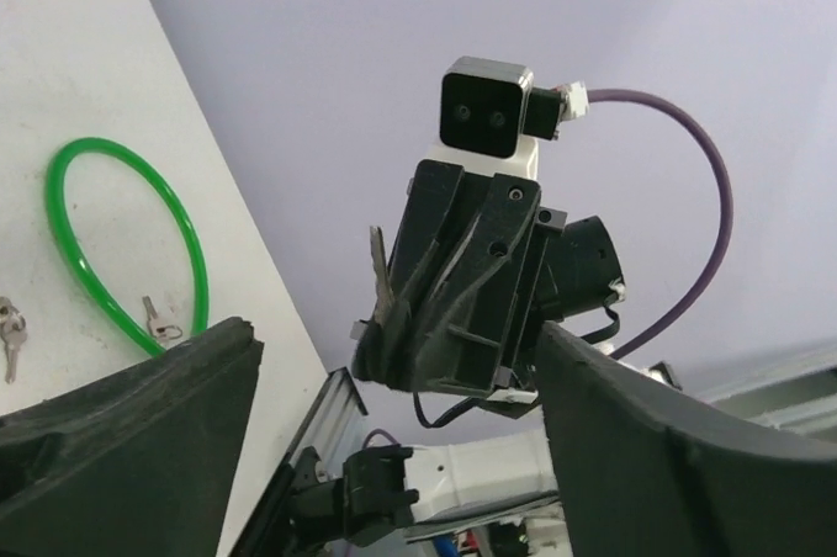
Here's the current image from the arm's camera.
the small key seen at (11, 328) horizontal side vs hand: left
